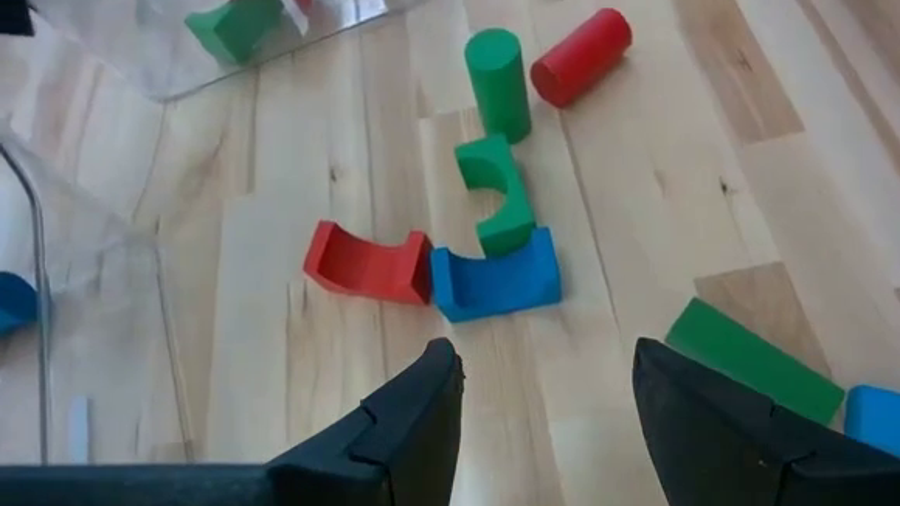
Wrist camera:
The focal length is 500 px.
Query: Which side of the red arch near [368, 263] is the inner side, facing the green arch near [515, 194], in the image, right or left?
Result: right
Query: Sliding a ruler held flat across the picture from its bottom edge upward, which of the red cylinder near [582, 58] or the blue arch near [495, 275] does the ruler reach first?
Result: the blue arch
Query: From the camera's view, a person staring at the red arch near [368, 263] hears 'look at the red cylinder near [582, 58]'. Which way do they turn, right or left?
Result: right
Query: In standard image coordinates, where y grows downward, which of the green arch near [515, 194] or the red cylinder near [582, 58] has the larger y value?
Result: the green arch
